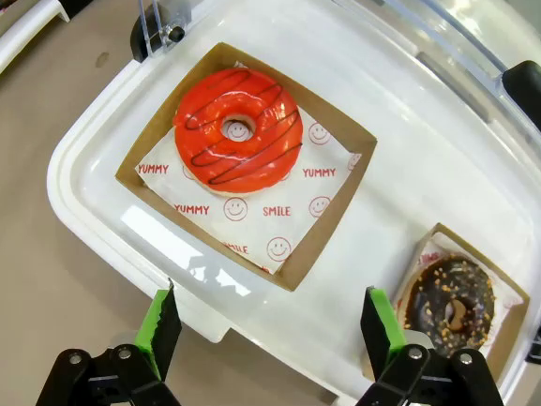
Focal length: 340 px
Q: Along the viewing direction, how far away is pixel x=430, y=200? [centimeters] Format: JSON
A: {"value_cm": 27.4}
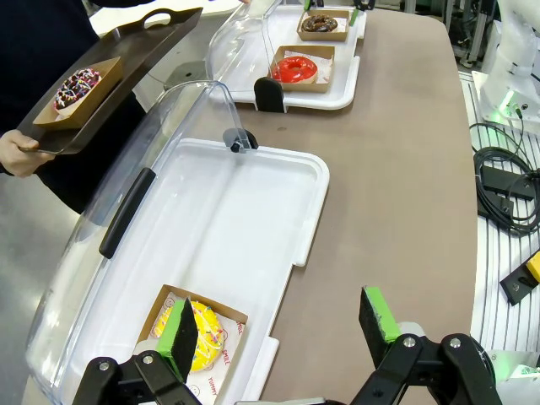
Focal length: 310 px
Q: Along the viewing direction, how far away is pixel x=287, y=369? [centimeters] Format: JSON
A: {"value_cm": 34.4}
